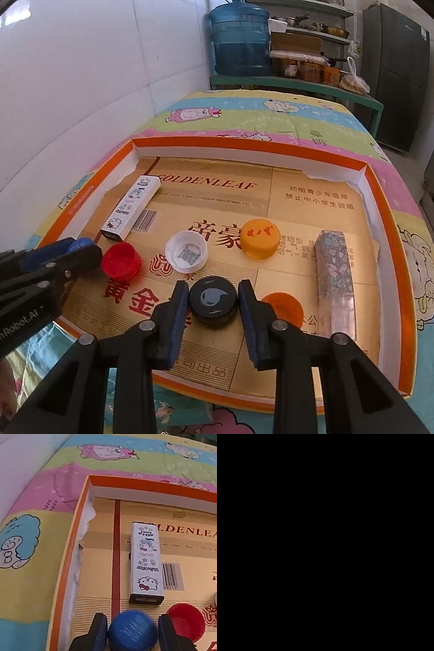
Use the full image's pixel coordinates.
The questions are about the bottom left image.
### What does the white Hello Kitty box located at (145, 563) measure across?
1.0 in

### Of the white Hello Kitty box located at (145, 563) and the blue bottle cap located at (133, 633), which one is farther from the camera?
the white Hello Kitty box

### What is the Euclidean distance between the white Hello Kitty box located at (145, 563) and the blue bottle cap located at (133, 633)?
2.5 in

